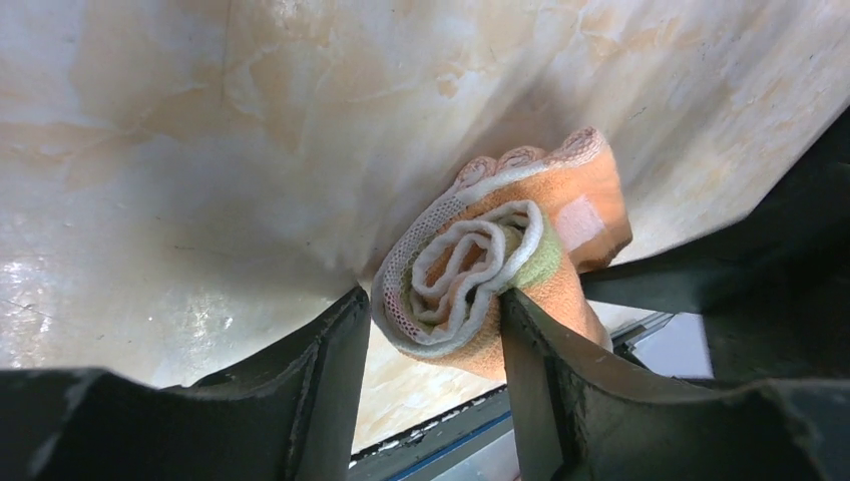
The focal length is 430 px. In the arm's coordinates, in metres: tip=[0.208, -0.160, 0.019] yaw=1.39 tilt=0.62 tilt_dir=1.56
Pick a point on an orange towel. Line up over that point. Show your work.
Orange towel: at (526, 224)
Spot straight below the gripper: (432, 296)
Error right in the image ≈ 0.029 m
Error up in the image ≈ 0.028 m
Image right, in the arm's axes = (cos(yaw), sin(yaw)) = (cos(1.39), sin(1.39)) = (0.180, 0.984)
Image up, in the arm's axes = (-sin(yaw), cos(yaw)) = (-0.984, 0.180)
Move = error right · image right + error up · image up = 0.029 · (0.180, 0.984) + 0.028 · (-0.984, 0.180) = (-0.022, 0.034) m
Goal = tip + move = (0.208, -0.160) + (-0.022, 0.034) = (0.186, -0.126) m
Distance to move = √((-0.022)² + 0.034²) = 0.040 m
Already lined up (within 0.02 m)? 0.040 ≥ 0.02, so no
